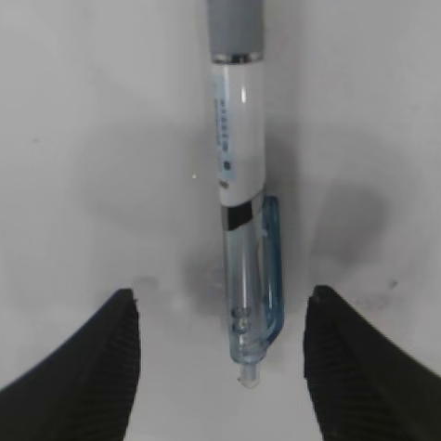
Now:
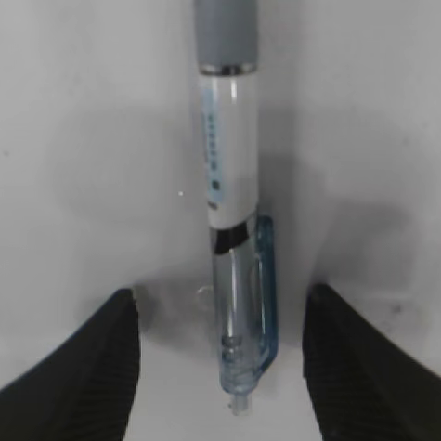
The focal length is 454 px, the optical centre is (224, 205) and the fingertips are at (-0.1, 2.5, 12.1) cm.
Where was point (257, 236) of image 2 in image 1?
[264, 213]
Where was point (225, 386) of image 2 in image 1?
[234, 357]
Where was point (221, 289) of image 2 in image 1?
[231, 264]
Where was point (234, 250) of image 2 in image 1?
[243, 226]
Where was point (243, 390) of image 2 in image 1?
[252, 360]
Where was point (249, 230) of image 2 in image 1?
[257, 208]
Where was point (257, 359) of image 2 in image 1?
[265, 331]
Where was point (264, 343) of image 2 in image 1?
[271, 316]
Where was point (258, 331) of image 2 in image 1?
[265, 305]
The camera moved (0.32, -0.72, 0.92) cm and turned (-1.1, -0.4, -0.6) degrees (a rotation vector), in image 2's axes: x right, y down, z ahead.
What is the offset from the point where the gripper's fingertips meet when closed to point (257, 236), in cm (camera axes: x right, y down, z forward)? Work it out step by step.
Same point in image 1: (264, 213)
Lens distortion: small
Corrected for the turn = (264, 213) rotated by (1.1, 0.4, 0.6) degrees = (267, 205)
Shift in y = 205 - 236 = -31 px
Pixels from centre = 205 - 205 = 0 px
Depth = (focal length * move down - pixels from centre * move ahead) / shift = (454 * (-0.72) - 0 * 0.92) / (-31) = (-326.88 - 0) / (-31) = -326.88 / (-31) = 10.5 cm
Right of the camera = (x - centre x) * depth / focal length = (257 - 224) * 10.5 / 454 = 0.8 cm
Down from the camera = (y - centre y) * depth / focal length = (236 - 205) * 10.5 / 454 = 0.7 cm
Offset = (right, down, depth) - fingertips = (0.8, 0.7, 10.5) - (-0.1, 2.5, 12.1) = (0.9, -1.8, -1.6) cm
Between the fingers? no
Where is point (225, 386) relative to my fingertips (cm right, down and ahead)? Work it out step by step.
Same point in image 1: (234, 357)
Lens distortion: small
Corrected for the turn = (234, 357) rotated by (1.1, 0.4, 0.6) degrees = (236, 348)
Shift in y = 348 - 386 = -38 px
Pixels from centre = 348 - 205 = 143 px
Depth = (focal length * move down - pixels from centre * move ahead) / shift = (454 * (-0.72) - 143 * 0.92) / (-38) = (-326.88 - 131.56) / (-38) = -458.44 / (-38) = 12.1 cm
Right of the camera = (x - centre x) * depth / focal length = (225 - 224) * 12.1 / 454 = 0.0 cm
Down from the camera = (y - centre y) * depth / focal length = (386 - 205) * 12.1 / 454 = 4.8 cm
Offset = (right, down, depth) - fingertips = (0.0, 4.8, 12.1) - (-0.1, 2.5, 12.1) = (0.1, 2.3, 0.0) cm
Between the fingers? no
